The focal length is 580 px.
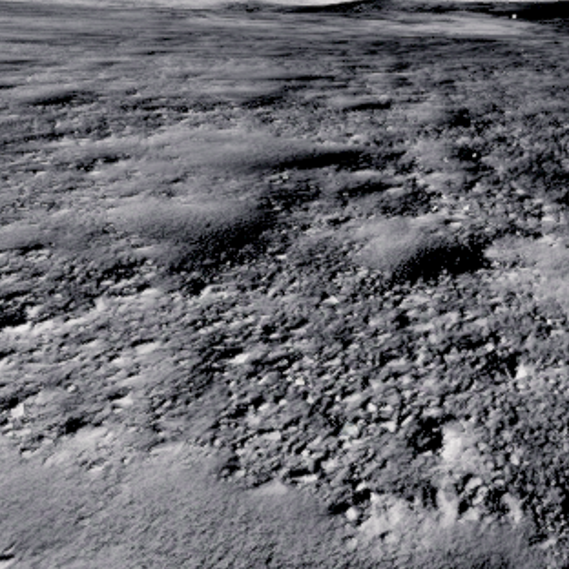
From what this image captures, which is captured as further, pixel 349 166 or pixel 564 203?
pixel 349 166

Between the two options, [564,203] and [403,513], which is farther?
[564,203]

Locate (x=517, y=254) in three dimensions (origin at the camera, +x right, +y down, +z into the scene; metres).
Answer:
(1.30, -0.16, 3.20)

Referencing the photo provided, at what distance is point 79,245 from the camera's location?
3.14m

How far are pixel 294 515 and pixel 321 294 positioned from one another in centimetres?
131

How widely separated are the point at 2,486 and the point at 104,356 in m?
0.66

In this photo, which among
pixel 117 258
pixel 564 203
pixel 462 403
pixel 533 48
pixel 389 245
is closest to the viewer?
pixel 462 403

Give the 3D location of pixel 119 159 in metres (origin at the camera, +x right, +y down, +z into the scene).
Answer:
(-1.20, -0.89, 4.55)

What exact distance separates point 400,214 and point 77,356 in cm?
223

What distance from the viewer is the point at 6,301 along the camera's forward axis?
259cm

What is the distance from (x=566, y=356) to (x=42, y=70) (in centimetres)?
769

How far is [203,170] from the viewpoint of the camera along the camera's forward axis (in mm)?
4381

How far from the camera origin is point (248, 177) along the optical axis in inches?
168

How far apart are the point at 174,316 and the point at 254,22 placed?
58.3ft

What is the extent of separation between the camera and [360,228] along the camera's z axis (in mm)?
3469

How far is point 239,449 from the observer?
5.86 feet

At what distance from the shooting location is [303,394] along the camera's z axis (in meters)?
2.04

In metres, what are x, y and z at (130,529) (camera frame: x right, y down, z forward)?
(-0.41, 0.65, 1.51)

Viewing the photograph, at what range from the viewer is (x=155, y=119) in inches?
228

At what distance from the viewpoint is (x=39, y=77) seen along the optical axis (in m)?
7.53

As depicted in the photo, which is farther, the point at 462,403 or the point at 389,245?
the point at 389,245

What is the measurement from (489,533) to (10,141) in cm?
468

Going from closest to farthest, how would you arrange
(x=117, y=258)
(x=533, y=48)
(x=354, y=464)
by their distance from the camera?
(x=354, y=464)
(x=117, y=258)
(x=533, y=48)
